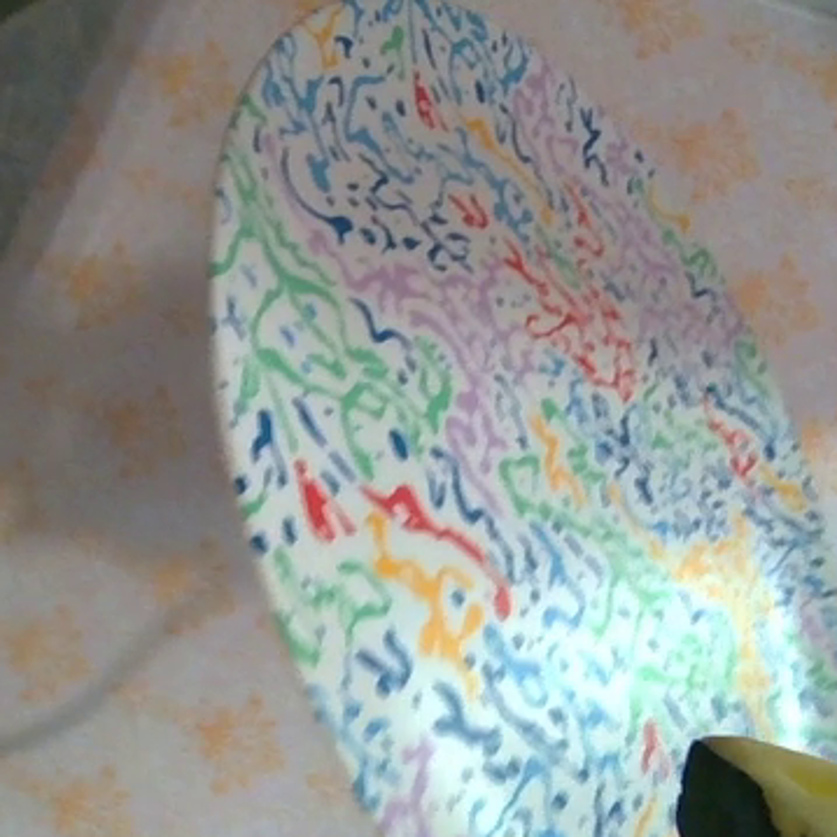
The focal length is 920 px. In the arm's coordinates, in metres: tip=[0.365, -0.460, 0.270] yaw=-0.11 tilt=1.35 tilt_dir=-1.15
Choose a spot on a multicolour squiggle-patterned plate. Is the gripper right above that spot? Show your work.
Multicolour squiggle-patterned plate: pixel (521, 481)
Spot straight below the gripper: left of the picture
Offset right in the picture ~ 0.053 m
Offset up in the picture ~ -0.102 m
Picture right, in the arm's axes = (cos(yaw), sin(yaw)) = (cos(-0.11), sin(-0.11)) = (0.994, -0.110)
Picture up, in the arm's axes = (-sin(yaw), cos(yaw)) = (0.110, 0.994)
Move = offset right * picture right + offset up * picture up = 0.053 * (0.994, -0.110) + (-0.102) * (0.110, 0.994) = (0.041, -0.107) m
Goal = tip + move = (0.365, -0.460) + (0.041, -0.107) = (0.406, -0.567) m
Length of the move = sqrt(0.041**2 + (-0.107)**2) = 0.115 m
Lined up (within 0.02 m)? 0.115 >= 0.02, so no
